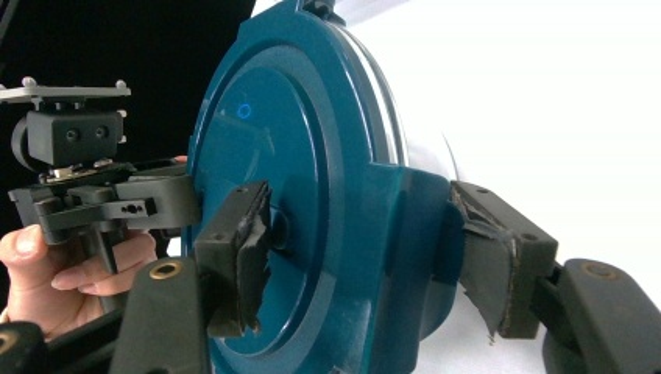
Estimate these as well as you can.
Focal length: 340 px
If I drew a straight line from the spot at pixel (477, 161) to the lid at pixel (312, 194), how long would it be? Measure in cm. Format: JSON
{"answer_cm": 8.9}

